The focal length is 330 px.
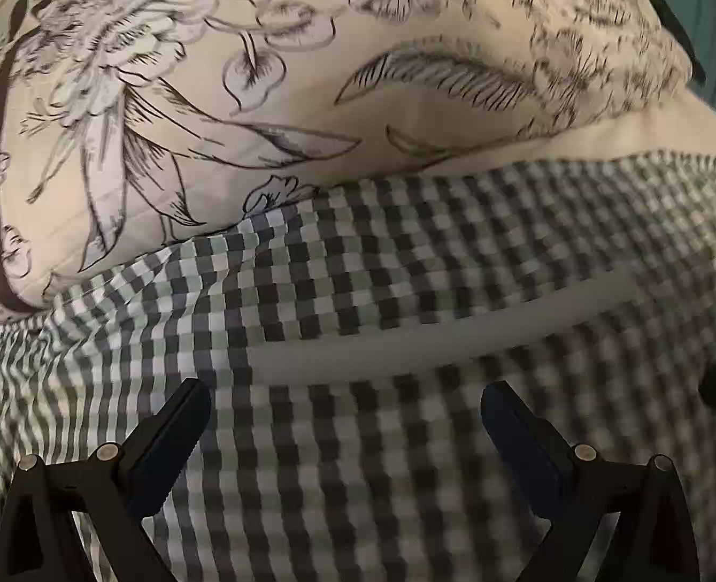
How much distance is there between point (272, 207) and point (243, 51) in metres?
0.09

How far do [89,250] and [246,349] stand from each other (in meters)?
0.12

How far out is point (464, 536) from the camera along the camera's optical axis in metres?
0.10

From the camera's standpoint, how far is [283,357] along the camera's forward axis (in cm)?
14.1

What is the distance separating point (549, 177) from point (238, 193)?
18.4 cm

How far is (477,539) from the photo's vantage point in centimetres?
9.5

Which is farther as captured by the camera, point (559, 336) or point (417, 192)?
point (417, 192)

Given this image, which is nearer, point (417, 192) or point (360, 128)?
point (360, 128)

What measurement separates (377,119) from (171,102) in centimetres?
10.7

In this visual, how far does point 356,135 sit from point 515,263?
0.10 m

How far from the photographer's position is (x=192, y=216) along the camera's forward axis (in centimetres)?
15.6

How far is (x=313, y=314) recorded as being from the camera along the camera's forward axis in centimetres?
15.1

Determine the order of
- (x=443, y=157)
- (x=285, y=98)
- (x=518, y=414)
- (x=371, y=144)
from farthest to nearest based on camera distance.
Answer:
(x=443, y=157) > (x=371, y=144) > (x=285, y=98) > (x=518, y=414)

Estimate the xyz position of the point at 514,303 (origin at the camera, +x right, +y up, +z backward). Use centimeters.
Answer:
(7.3, -0.6, -14.2)

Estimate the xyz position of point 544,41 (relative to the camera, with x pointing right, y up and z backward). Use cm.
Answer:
(13.3, 17.2, -15.3)

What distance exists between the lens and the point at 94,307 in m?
0.16

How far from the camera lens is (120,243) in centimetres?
14.9

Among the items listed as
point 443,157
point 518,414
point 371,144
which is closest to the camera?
point 518,414

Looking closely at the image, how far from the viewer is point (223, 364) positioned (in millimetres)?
144

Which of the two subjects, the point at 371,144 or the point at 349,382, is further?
the point at 371,144

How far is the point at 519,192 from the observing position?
173mm

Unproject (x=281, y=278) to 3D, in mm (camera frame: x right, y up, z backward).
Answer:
(-38, 6, -160)

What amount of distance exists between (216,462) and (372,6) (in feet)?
0.79
